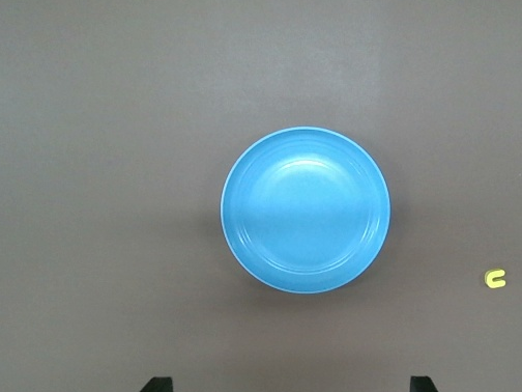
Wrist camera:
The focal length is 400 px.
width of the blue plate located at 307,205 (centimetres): 19.5
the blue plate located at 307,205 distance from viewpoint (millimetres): 481
